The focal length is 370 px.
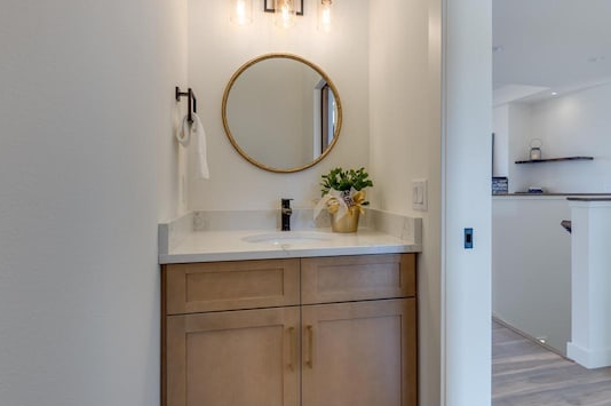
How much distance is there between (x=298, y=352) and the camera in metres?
1.43

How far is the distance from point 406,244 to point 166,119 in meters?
1.07

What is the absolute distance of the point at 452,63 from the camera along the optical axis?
123 cm

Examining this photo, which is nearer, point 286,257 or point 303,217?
point 286,257

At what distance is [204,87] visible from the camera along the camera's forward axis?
78.9 inches

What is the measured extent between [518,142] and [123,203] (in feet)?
22.5

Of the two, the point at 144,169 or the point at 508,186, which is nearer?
the point at 144,169

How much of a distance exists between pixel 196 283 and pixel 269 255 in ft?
0.93

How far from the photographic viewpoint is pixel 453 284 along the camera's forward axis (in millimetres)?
1286

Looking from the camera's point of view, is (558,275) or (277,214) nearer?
(277,214)

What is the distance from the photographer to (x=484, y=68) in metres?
1.25

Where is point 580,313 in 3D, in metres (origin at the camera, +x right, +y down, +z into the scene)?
(1.73, 0.70, 2.25)

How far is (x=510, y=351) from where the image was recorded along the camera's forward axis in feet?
7.74

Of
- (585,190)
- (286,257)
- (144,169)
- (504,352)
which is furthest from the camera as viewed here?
(585,190)

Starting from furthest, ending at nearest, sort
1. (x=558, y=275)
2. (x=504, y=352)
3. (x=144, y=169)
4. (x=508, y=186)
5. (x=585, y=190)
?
(x=508, y=186), (x=585, y=190), (x=558, y=275), (x=504, y=352), (x=144, y=169)

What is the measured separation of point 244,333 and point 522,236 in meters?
4.12

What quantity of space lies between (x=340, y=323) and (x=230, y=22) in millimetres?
1669

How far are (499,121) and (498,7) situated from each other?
3.82 m

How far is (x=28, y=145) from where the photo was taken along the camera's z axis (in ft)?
1.62

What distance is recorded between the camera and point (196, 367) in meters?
1.38

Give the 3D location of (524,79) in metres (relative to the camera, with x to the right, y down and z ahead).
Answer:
(3.05, -1.72, 4.88)

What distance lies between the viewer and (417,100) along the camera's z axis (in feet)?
4.91

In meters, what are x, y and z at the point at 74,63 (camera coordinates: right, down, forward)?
(-0.39, -0.24, 0.62)
